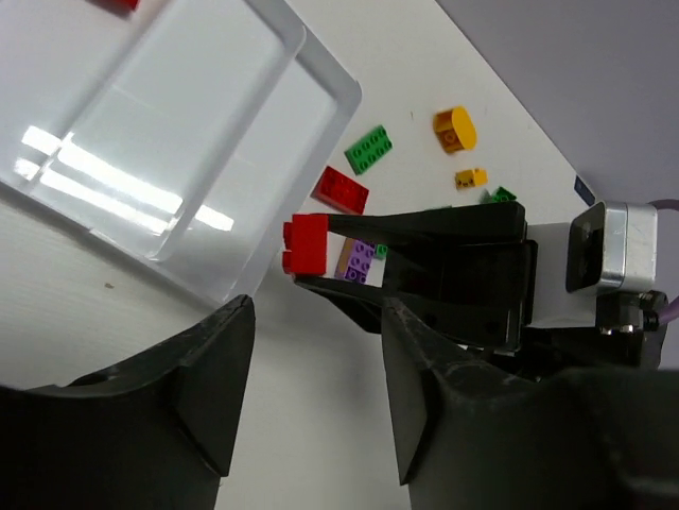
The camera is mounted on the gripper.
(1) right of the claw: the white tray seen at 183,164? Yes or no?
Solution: no
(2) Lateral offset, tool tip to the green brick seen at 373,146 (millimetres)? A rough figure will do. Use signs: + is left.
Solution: -53
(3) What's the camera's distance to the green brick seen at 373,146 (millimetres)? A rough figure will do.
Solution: 489
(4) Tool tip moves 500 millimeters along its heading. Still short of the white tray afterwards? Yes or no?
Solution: no
